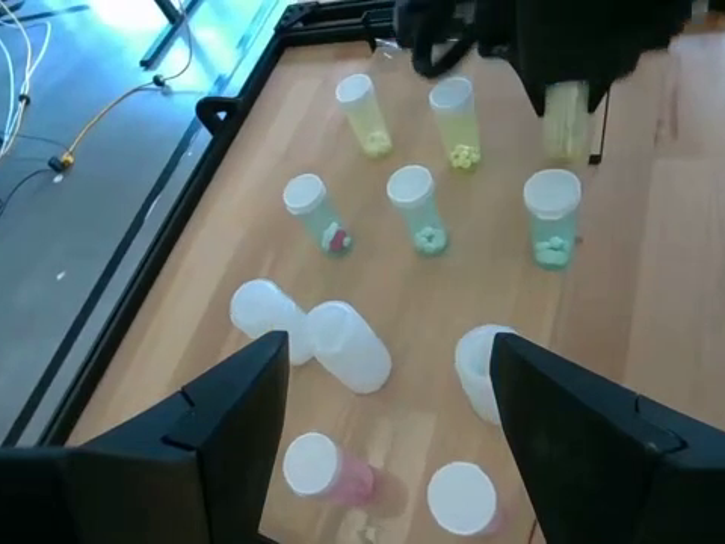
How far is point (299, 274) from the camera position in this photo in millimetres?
348

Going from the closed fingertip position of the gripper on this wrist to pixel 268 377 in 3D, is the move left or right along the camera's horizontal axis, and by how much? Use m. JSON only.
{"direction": "left", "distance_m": 0.023}

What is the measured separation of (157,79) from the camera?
2.673 meters

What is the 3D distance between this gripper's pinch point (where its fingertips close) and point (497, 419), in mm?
161

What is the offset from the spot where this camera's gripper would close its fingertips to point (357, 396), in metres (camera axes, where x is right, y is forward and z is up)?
(-0.010, 0.179, -0.054)

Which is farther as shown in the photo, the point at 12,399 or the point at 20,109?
the point at 20,109

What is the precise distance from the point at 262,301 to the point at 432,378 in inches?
4.17

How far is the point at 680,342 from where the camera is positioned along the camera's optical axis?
382mm

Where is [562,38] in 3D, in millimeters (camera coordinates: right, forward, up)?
(80, 197, 93)

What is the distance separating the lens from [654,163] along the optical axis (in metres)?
0.465

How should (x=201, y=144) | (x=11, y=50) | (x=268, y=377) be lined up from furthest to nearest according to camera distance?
(x=11, y=50) → (x=201, y=144) → (x=268, y=377)

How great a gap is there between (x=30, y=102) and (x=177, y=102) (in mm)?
1329

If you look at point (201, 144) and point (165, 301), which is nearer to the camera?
point (165, 301)

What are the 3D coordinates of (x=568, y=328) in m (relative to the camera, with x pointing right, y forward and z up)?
(0.172, 0.414, -0.048)

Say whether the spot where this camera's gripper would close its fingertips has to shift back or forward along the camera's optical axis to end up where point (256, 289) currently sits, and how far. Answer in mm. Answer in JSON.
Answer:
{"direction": "forward", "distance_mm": 165}

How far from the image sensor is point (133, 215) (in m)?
2.113

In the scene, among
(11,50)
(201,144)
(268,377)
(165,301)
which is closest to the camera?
(268,377)

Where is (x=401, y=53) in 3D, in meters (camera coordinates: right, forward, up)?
(0.034, 0.437, 0.194)

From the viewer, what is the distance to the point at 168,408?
0.069 meters

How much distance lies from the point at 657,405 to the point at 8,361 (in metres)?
2.364

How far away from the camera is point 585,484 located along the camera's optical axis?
0.072m

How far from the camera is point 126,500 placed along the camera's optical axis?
0.043 m

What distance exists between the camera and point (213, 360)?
1.687ft

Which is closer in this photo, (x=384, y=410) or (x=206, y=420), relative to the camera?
(x=206, y=420)

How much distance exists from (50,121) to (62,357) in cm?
175.6

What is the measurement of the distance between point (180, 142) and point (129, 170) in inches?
11.43

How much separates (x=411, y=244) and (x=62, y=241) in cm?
233.8
